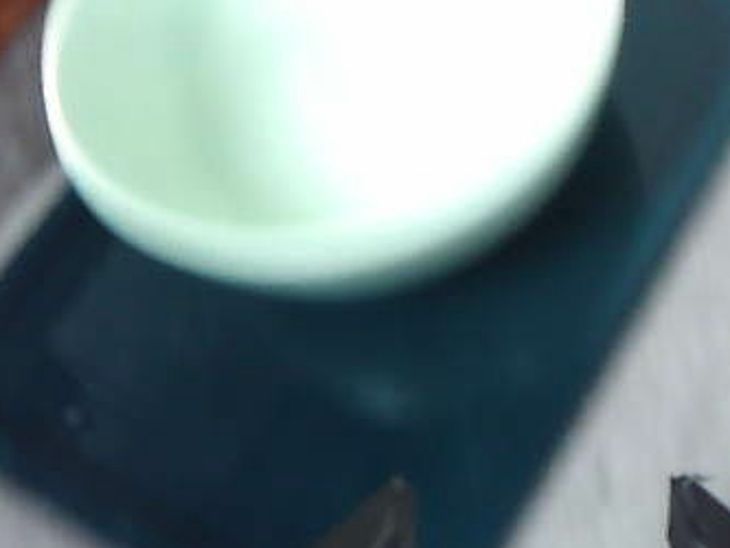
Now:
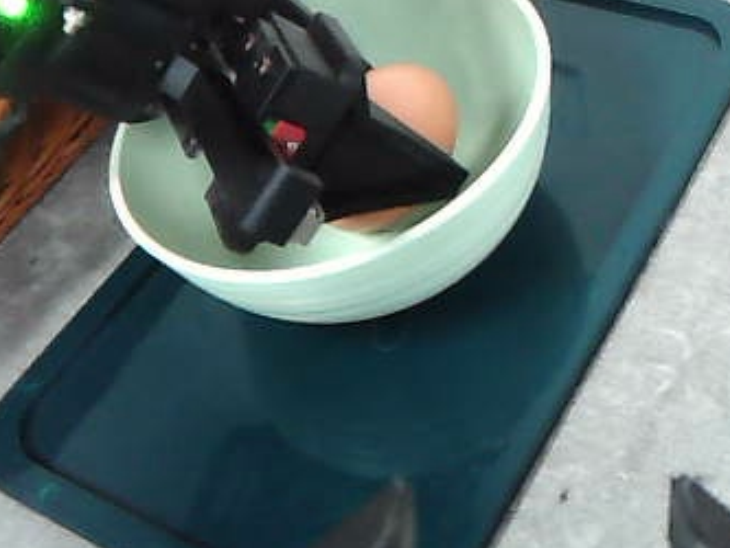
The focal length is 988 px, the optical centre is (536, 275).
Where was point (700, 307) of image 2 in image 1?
out of view
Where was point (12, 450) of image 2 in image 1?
out of view
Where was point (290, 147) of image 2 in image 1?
moved
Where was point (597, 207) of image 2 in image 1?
[650, 111]
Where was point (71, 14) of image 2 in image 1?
moved
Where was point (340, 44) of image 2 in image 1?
moved
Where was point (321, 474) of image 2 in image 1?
[317, 446]
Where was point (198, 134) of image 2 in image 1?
moved
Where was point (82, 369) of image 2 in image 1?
[36, 302]
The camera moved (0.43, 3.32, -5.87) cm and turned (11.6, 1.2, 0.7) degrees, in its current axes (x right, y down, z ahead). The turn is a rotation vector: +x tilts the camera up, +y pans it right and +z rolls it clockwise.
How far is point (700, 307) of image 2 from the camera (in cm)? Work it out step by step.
Match in image 1: out of view, so can't triangulate
Depth by eye ≈ 30.7 cm
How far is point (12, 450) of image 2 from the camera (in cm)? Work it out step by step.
Match in image 1: out of view, so can't triangulate
Depth by eye ≈ 30.4 cm
